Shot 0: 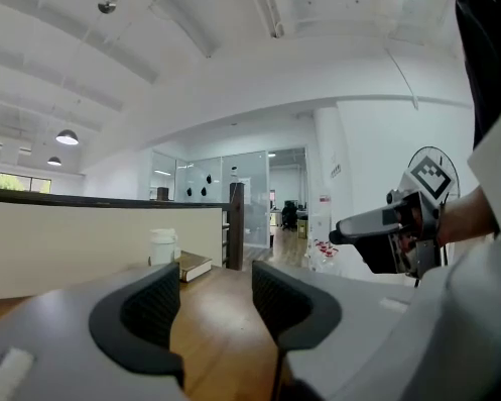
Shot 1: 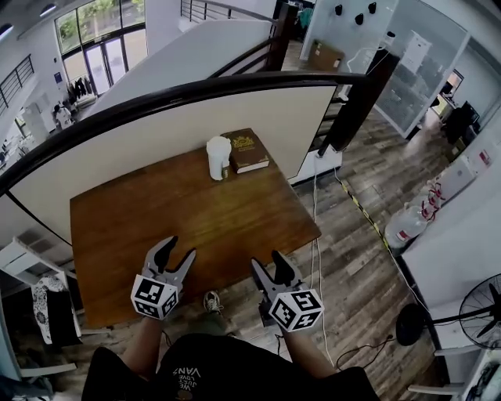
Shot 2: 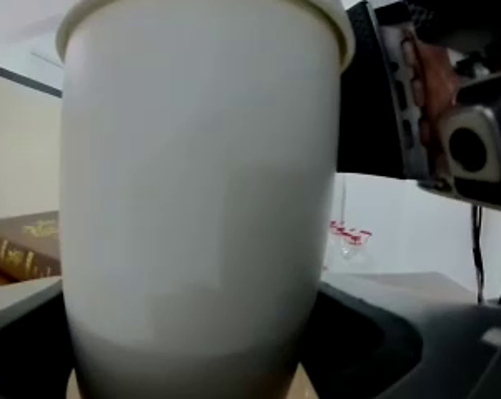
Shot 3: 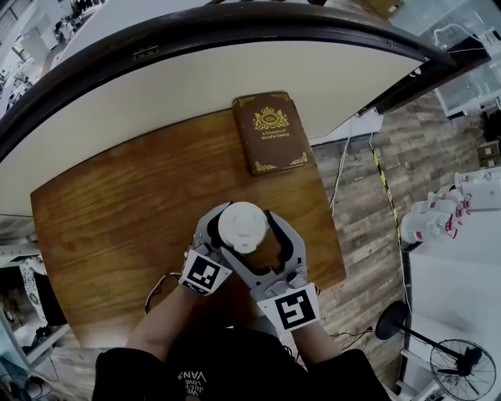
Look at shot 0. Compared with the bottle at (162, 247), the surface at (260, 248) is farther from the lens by 3.14 meters.
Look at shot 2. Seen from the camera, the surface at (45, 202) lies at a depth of 0.34 meters.
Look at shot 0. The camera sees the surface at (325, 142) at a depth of 2.47 meters.
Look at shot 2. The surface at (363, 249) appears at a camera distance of 1.56 meters.
